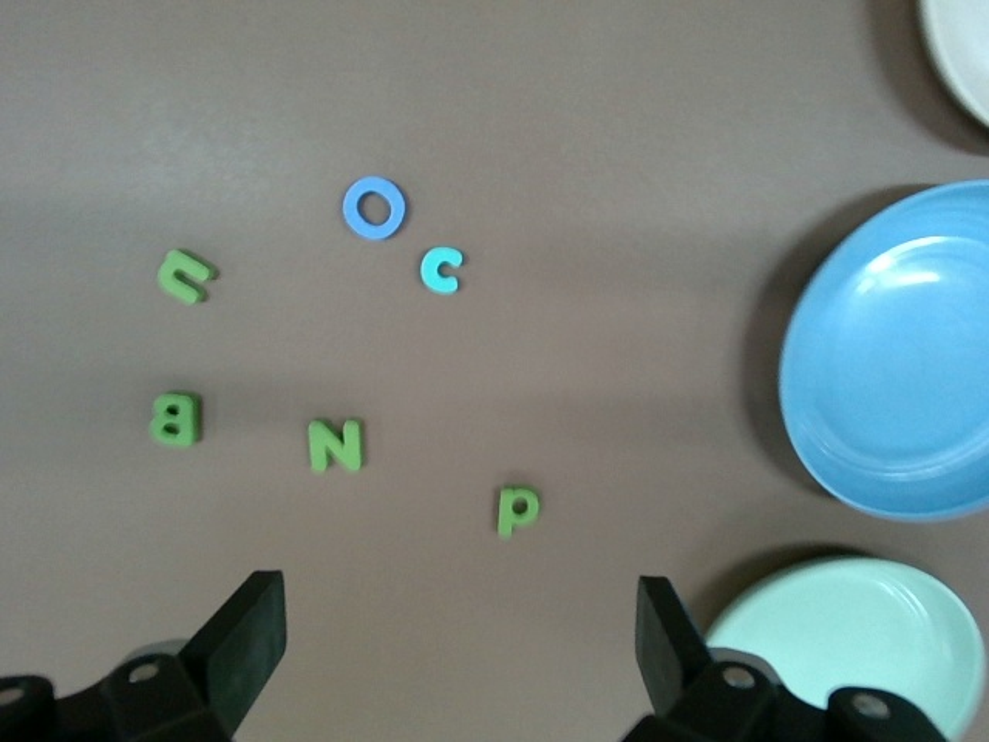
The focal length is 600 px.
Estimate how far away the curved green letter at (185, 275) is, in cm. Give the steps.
True size ≈ 2.5 cm
Edges: (174, 296), (196, 257)
Size in the image = √((196 − 174)² + (296 − 257)²) = 45 px
Distance from the camera = focal length × true size ÷ size in the image = 600 × 2.5 ÷ 45 = 33.3 cm
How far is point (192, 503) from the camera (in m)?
0.372
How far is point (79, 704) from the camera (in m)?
0.102
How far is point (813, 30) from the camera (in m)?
0.319
